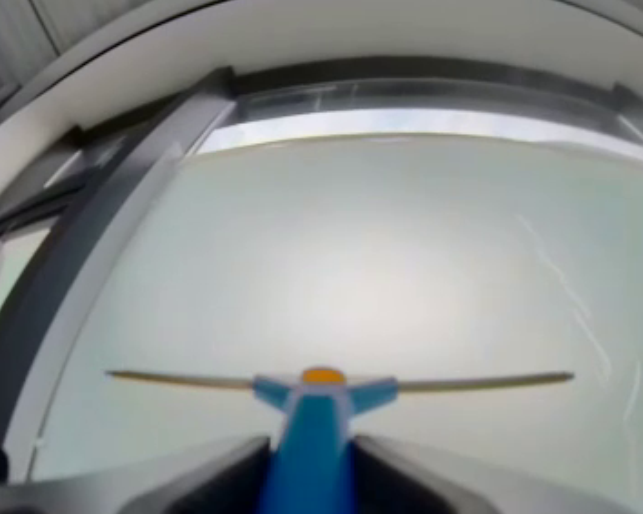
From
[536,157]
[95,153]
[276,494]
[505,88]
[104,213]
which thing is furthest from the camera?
[95,153]

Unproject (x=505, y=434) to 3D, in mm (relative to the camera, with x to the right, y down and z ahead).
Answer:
(191, 171, 210)

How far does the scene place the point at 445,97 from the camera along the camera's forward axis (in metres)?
0.941

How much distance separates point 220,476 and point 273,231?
1.329 ft

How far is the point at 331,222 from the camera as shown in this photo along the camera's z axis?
445mm

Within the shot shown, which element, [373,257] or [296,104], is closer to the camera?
[373,257]

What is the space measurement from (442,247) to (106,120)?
5.490 ft

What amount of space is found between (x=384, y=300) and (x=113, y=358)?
0.397 metres

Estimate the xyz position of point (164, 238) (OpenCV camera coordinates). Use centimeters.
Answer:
(-30.2, -4.3, 48.7)

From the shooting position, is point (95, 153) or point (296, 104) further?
point (95, 153)

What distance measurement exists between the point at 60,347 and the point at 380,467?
20.67 inches

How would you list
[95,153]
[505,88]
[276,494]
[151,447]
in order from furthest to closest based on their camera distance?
[95,153] > [505,88] > [151,447] > [276,494]

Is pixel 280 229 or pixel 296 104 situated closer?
pixel 280 229

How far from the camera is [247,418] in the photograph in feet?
0.828

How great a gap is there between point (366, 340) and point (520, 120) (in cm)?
100.0

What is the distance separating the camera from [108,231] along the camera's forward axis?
45.9cm

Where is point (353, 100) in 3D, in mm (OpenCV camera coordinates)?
(115, -565, 946)

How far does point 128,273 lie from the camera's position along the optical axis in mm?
440

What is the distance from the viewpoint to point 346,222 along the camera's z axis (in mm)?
441

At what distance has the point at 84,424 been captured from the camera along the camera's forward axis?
10.04 inches

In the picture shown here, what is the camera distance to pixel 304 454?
3.28 inches

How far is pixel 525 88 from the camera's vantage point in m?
0.873

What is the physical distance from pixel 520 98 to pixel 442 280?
1050 millimetres
